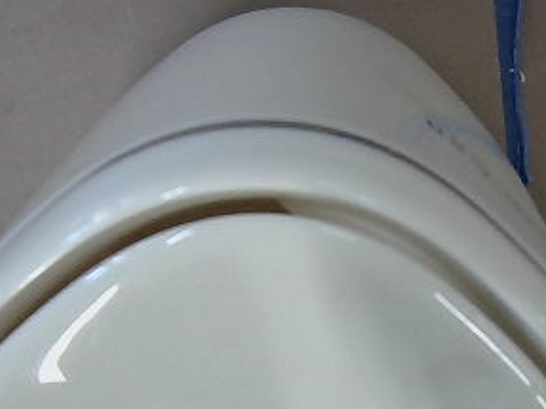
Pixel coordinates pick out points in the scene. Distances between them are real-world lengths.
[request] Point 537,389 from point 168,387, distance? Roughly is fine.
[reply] 6 cm.
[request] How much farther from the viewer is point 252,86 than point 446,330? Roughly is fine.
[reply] 3 cm.
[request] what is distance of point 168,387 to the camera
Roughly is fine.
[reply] 14 cm.
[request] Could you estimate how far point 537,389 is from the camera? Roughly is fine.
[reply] 14 cm.
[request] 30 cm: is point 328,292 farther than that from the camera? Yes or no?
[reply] No.
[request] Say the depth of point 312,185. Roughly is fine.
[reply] 13 cm.
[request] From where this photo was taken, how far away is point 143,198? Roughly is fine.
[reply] 13 cm.
